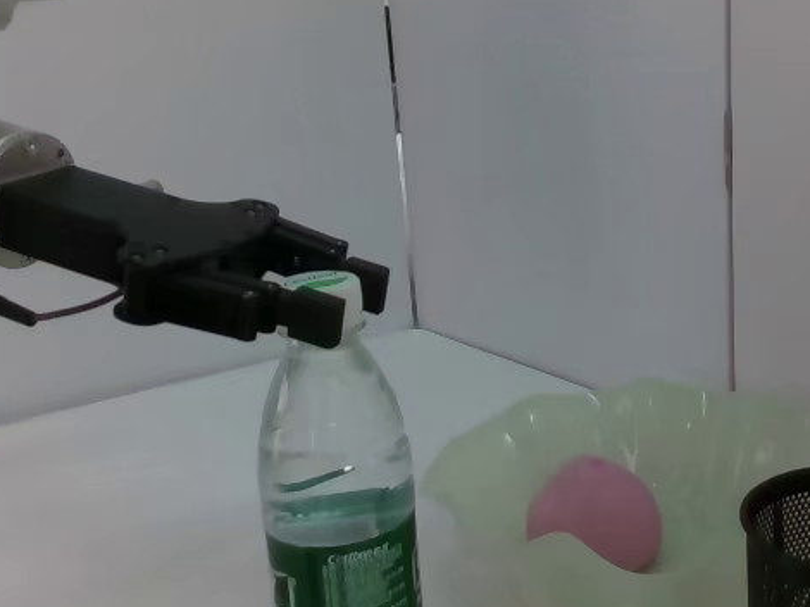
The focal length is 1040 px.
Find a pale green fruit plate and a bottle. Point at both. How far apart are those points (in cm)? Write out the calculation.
Pale green fruit plate: at (702, 445), depth ≈ 59.1 cm
Bottle: at (335, 445), depth ≈ 38.7 cm
Offset across the image ≈ 17.6 cm
Depth offset = 59.1 - 38.7 = 20.4 cm
Total distance = √(offset across the image² + depth offset²) = √(17.6² + 20.4²) = 26.9 cm
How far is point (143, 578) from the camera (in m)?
0.54
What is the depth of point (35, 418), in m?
0.81
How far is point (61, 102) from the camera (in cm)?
77.6
